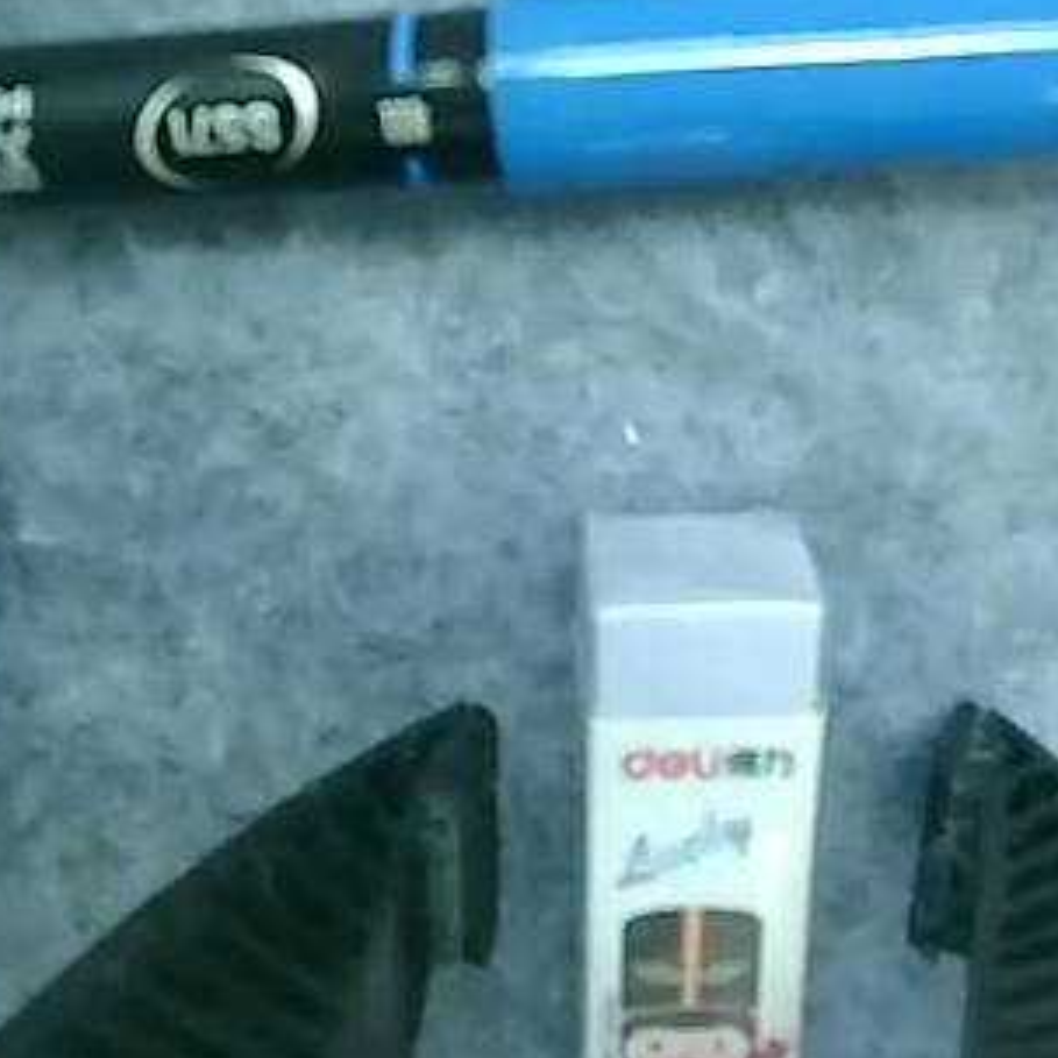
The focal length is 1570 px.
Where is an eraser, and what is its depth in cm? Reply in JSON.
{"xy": [703, 885], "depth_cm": 10.8}
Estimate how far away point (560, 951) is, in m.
0.129
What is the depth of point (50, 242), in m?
0.108
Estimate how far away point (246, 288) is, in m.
0.109
